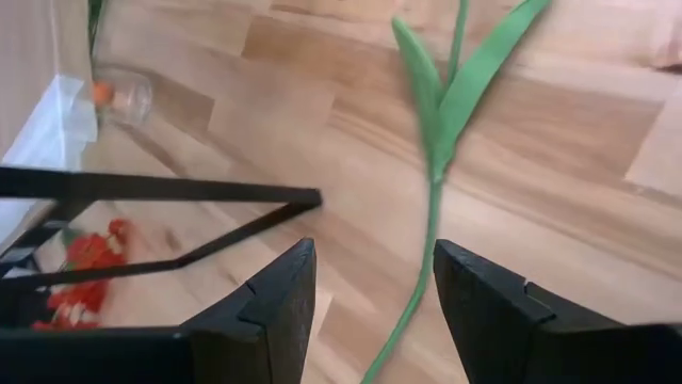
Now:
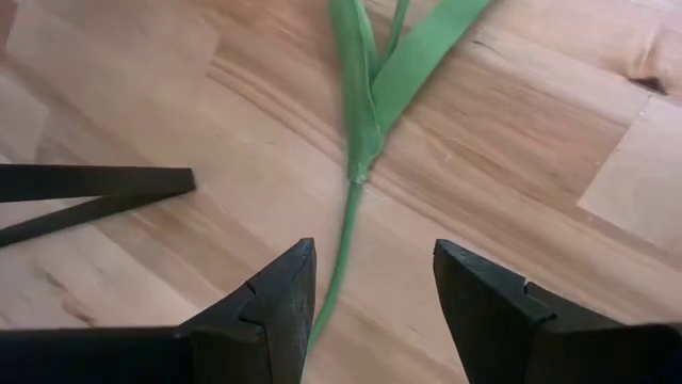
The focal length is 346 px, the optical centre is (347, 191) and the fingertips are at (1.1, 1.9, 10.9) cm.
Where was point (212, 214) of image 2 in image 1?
[334, 221]
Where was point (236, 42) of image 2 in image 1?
[345, 98]
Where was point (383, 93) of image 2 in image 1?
[447, 115]
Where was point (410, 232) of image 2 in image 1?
[482, 218]
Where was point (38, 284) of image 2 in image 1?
[223, 281]
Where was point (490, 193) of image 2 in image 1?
[545, 179]
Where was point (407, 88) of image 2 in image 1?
[465, 108]
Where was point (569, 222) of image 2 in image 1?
[620, 195]
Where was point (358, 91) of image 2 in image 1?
[428, 116]
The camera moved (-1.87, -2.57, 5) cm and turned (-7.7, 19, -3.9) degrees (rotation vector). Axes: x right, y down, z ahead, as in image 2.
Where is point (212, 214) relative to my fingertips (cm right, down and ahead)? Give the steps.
Match in image 1: (334, 221)
Lens distortion: small
Corrected for the turn = (334, 221) rotated by (7.7, -19, 3.9) degrees = (213, 169)
Disparity in y = 169 - 214 = -45 px
Pixels from centre = 169 - 191 = -22 px
Depth = (focal length × move down - pixels from centre × move ahead) / disparity = (346 × (-2.57) - (-22) × 5) / (-45) = (-889.22 - (-110)) / (-45) = -779.22 / (-45) = 17.3 cm
Right of the camera = (x - centre x) × depth / focal length = (212 - 347) × 17.3 / 346 = -6.8 cm
Down from the camera = (y - centre y) × depth / focal length = (214 - 191) × 17.3 / 346 = 1.2 cm
Offset = (right, down, depth) - fingertips = (-6.8, 1.2, 17.3) - (1.1, 1.9, 10.9) = (-7.9, -0.7, 6.4) cm
Between the fingers? no
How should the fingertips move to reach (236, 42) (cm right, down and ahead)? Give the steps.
Match in image 1: (345, 98)
Lens distortion: small
Corrected for the turn = (345, 98) rotated by (7.7, -19, 3.9) degrees = (231, 34)
Disparity in y = 34 - 42 = -8 px, too small to triangulate
Depth ≈ 16.3 cm
Right of the camera = (x - centre x) × depth / focal length = (236 - 347) × 16.3 / 346 = -5.2 cm
Down from the camera = (y - centre y) × depth / focal length = (42 - 191) × 16.3 / 346 = -7.0 cm
Offset = (right, down, depth) - fingertips = (-5.2, -7.0, 16.3) - (1.1, 1.9, 10.9) = (-6.3, -8.9, 5.4) cm
Between the fingers? no
